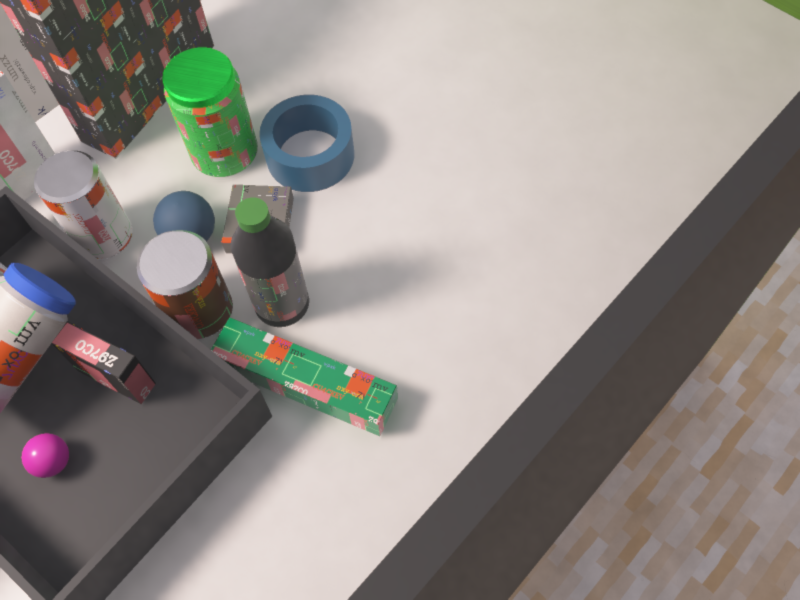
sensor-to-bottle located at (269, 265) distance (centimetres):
79.8
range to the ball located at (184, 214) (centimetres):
90.6
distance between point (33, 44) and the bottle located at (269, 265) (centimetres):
35.6
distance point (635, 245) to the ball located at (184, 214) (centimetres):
49.9
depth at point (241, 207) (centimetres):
76.7
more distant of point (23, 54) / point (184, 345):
point (23, 54)
